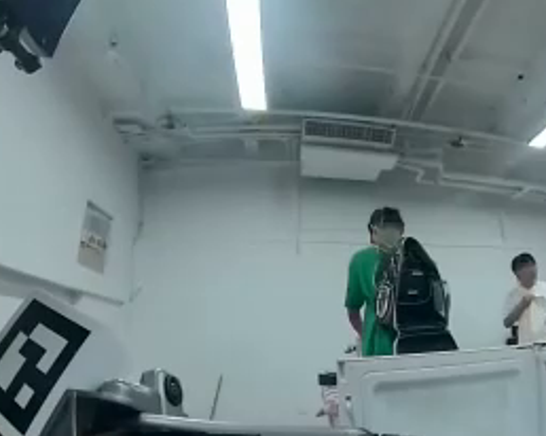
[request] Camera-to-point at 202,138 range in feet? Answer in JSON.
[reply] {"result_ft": 11.9}
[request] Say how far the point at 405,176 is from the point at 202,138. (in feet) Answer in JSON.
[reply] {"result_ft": 7.7}
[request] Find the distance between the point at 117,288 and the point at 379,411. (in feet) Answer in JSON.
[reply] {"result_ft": 11.5}
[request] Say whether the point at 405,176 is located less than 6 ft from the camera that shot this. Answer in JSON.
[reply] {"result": false}
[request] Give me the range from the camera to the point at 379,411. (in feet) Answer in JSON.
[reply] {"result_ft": 1.3}
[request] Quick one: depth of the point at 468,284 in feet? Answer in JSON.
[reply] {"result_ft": 10.1}
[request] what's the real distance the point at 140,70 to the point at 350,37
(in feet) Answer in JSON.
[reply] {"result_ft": 6.0}
